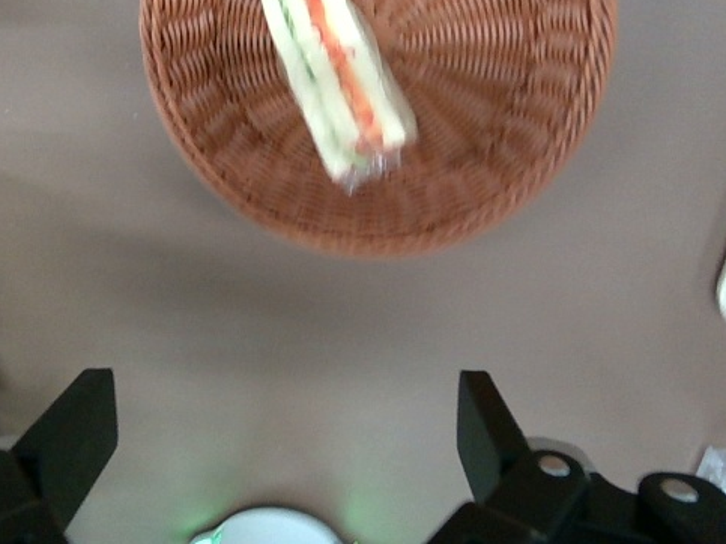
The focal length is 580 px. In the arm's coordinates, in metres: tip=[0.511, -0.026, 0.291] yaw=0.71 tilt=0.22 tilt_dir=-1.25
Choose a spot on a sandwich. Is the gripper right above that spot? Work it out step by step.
Sandwich: at (334, 68)
Where the gripper would land: (336, 177)
Gap right in the picture ~ -0.003 m
Gap up in the picture ~ 0.052 m
Picture right, in the arm's axes = (cos(yaw), sin(yaw)) = (cos(0.71), sin(0.71)) = (0.758, 0.652)
Picture up, in the arm's axes = (-sin(yaw), cos(yaw)) = (-0.652, 0.758)
Move = gap right * picture right + gap up * picture up = -0.003 * (0.758, 0.652) + 0.052 * (-0.652, 0.758) = (-0.036, 0.037) m
Target = tip + move = (0.511, -0.026) + (-0.036, 0.037) = (0.475, 0.011) m
Distance to move = sqrt((-0.036)**2 + 0.037**2) = 0.052 m
Lined up (within 0.02 m)? 0.052 >= 0.02, so no
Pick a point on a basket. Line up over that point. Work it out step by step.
Basket: at (513, 146)
Where the gripper would land: (336, 177)
Gap right in the picture ~ 0.116 m
Gap up in the picture ~ -0.013 m (measured in the arm's xy plane; from this camera angle, the point appears above the landing spot)
Picture right, in the arm's axes = (cos(yaw), sin(yaw)) = (cos(0.71), sin(0.71)) = (0.758, 0.652)
Picture up, in the arm's axes = (-sin(yaw), cos(yaw)) = (-0.652, 0.758)
Move = gap right * picture right + gap up * picture up = 0.116 * (0.758, 0.652) + (-0.013) * (-0.652, 0.758) = (0.096, 0.066) m
Target = tip + move = (0.511, -0.026) + (0.096, 0.066) = (0.607, 0.040) m
Distance to move = sqrt(0.096**2 + 0.066**2) = 0.116 m
Lined up before moving (within 0.02 m)? 0.116 >= 0.02, so no
